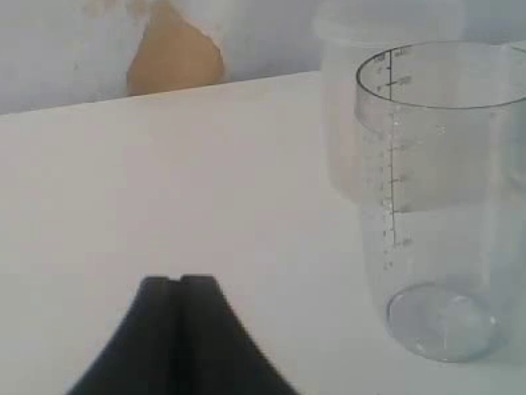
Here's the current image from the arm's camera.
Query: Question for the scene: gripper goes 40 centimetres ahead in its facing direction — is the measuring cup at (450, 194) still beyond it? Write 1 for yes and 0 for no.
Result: 0
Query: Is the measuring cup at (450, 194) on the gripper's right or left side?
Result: right
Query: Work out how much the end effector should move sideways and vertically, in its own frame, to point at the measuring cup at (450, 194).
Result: 12.2 centimetres right, 5.3 centimetres down
